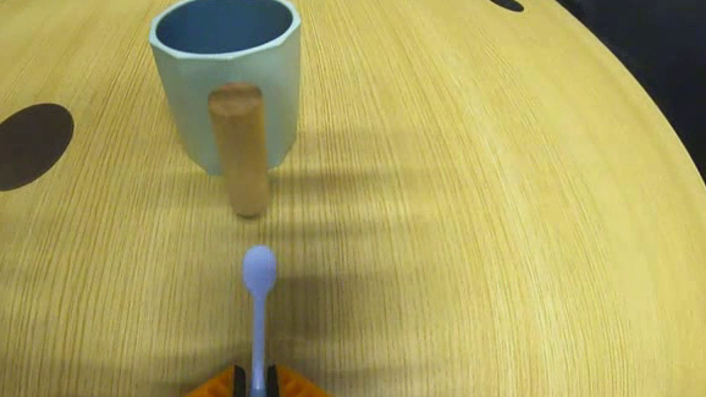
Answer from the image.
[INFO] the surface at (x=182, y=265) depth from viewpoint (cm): 19.1
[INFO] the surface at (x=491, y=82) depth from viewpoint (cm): 32.4
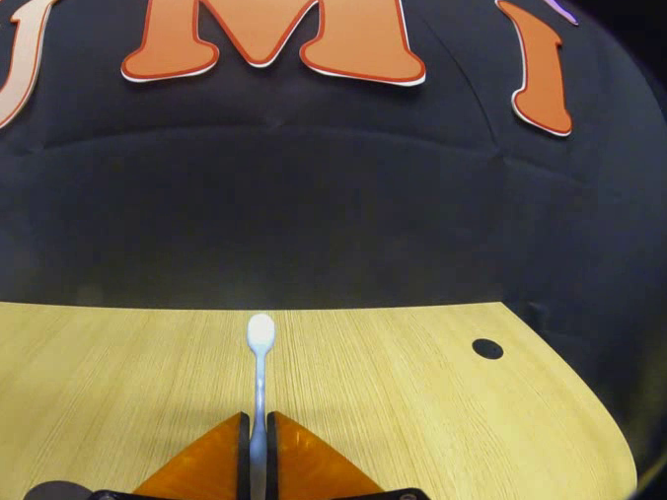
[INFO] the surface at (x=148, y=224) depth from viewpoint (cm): 36.5
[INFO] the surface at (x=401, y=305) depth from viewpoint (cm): 50.9
